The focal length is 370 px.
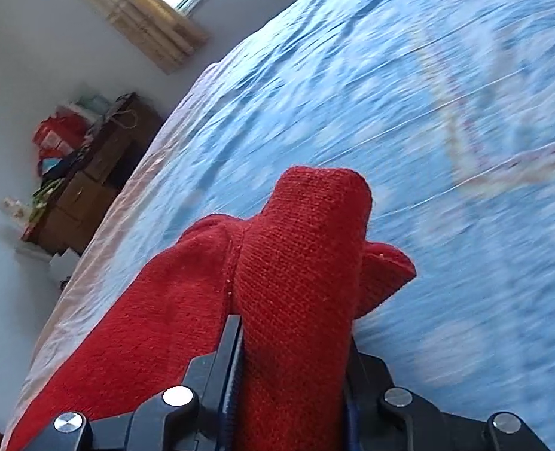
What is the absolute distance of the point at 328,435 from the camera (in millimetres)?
76

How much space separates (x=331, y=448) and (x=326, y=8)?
82.8cm

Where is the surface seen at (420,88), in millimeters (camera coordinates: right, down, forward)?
(110, -106, 256)

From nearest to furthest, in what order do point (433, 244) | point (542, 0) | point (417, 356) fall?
point (417, 356) → point (433, 244) → point (542, 0)

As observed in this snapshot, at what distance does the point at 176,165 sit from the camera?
26.77 inches

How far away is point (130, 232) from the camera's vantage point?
63.8cm

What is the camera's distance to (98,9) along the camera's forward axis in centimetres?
187.2

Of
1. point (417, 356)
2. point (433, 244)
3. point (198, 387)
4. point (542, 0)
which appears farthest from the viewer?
point (542, 0)

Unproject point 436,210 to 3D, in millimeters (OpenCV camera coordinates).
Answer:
(83, -8, 179)

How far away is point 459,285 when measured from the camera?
145 millimetres

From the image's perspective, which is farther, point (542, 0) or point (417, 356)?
point (542, 0)

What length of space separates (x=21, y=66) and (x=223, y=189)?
3.067 metres

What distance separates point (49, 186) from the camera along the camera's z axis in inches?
70.06

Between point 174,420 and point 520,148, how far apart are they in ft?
0.630

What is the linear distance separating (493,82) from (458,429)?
0.718 feet

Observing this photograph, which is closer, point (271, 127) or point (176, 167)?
point (271, 127)

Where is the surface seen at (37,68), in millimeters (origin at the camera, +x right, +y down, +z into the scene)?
(-1953, -1285, 2335)

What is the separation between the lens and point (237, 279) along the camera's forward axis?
0.362ft

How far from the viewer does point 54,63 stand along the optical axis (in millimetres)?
2294

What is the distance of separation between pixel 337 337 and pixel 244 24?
2.273 meters

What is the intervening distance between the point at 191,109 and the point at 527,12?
93.8cm

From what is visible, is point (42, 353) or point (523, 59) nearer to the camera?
point (523, 59)

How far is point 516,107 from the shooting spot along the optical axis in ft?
0.573
